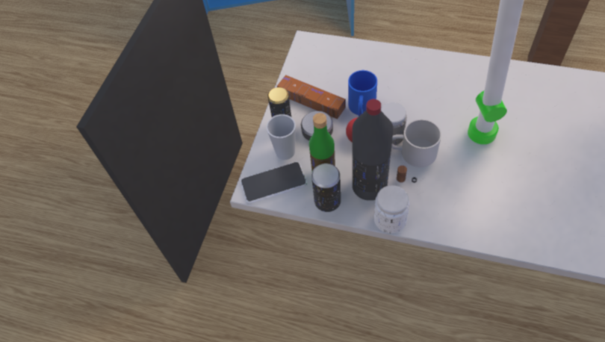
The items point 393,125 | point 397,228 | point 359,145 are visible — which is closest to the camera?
point 359,145

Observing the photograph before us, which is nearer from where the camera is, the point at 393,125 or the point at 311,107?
the point at 393,125

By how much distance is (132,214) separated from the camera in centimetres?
218.9

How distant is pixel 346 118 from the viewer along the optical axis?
4.905 feet

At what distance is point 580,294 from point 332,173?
1.162 metres

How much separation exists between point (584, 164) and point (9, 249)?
2.023 m

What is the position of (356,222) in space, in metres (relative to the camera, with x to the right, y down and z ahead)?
(0.130, 0.124, 1.318)

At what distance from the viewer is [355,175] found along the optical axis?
128.7cm

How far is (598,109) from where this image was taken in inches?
57.04

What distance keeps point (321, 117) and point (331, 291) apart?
0.925 meters

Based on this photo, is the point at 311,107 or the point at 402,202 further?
the point at 311,107

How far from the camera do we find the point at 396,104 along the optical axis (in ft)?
4.526

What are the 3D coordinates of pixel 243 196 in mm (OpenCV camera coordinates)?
(-147, 65, 1382)

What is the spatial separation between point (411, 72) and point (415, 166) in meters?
0.325

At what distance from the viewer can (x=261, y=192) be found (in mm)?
1376

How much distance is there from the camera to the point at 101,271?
206.3 centimetres

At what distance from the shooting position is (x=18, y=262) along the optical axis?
210.9 cm
